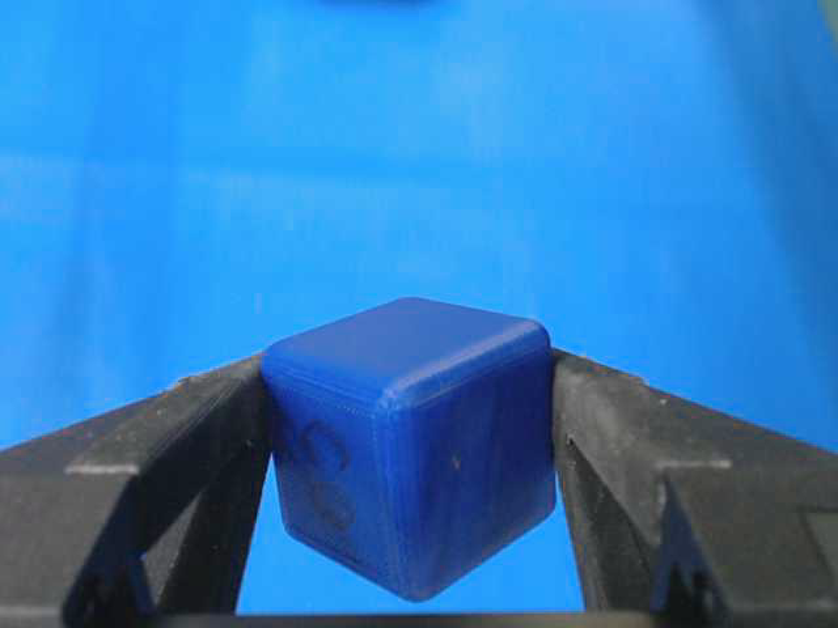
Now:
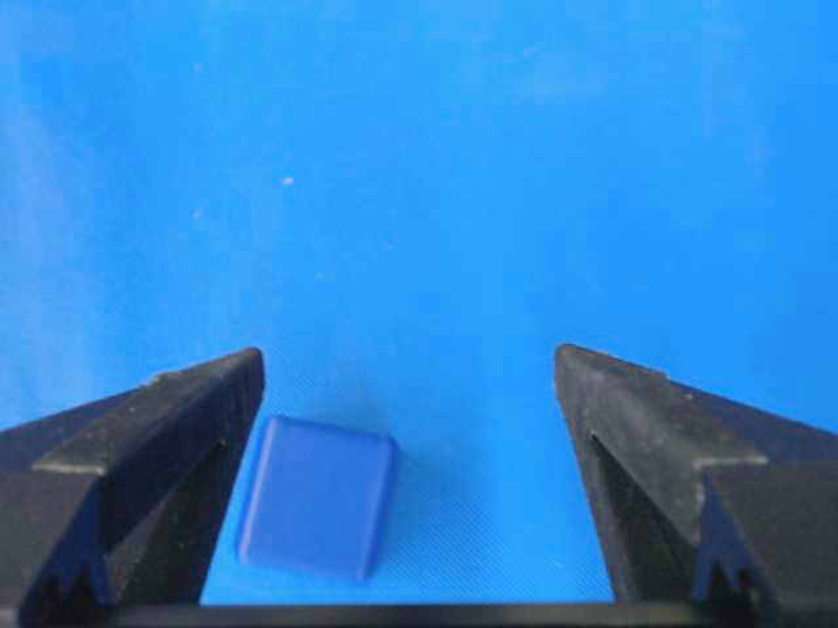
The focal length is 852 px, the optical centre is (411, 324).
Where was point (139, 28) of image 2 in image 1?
[168, 171]
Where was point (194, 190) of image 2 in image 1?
[195, 263]
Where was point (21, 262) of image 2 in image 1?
[81, 297]
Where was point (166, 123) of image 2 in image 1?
[181, 225]
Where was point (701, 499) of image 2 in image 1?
on the gripper
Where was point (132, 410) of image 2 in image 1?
on the gripper
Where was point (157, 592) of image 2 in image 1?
on the gripper
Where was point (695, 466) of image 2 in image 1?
on the gripper
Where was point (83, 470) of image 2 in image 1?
on the gripper
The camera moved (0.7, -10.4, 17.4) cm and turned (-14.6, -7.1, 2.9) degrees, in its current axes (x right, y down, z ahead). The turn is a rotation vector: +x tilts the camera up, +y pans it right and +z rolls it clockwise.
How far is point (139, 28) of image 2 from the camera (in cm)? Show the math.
Match in image 1: (168, 171)
Lens distortion: small
Without the rotation = (168, 171) rotated by (14.6, 7.1, -2.9) degrees = (251, -50)
Parallax in x = 251 - 139 = 112 px
Pixels from centre = 251 - 411 = -160 px
Depth = (focal length * move right - pixels from centre * move ahead) / parallax = (852 * 0.7 - (-160) * 17.4) / 112 = (596.4 - (-2784)) / 112 = 3380.4 / 112 = 30.2 cm
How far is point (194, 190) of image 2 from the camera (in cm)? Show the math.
Match in image 1: (195, 263)
Lens distortion: small
Without the rotation = (195, 263) rotated by (14.6, 7.1, -2.9) degrees = (289, 49)
Parallax in y = 49 - 190 = -141 px
Pixels from centre = 49 - 324 = -275 px
Depth = (focal length * move down - pixels from centre * move ahead) / parallax = (852 * (-10.4) - (-275) * 17.4) / (-141) = (-8860.8 - (-4785)) / (-141) = -4075.8 / (-141) = 28.9 cm
